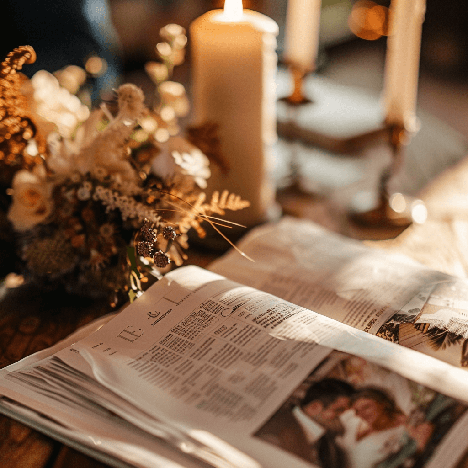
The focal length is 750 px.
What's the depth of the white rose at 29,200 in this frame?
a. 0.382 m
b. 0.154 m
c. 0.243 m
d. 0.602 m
d. 0.602 m
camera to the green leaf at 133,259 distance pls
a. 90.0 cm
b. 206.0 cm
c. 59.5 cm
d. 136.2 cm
c. 59.5 cm
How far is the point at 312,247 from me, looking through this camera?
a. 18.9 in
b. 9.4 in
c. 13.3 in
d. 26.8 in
d. 26.8 in
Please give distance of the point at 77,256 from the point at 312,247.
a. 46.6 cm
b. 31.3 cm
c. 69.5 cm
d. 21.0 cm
d. 21.0 cm
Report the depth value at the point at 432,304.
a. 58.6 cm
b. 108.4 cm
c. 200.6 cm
a. 58.6 cm
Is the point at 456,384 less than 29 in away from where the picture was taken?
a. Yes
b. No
a. Yes
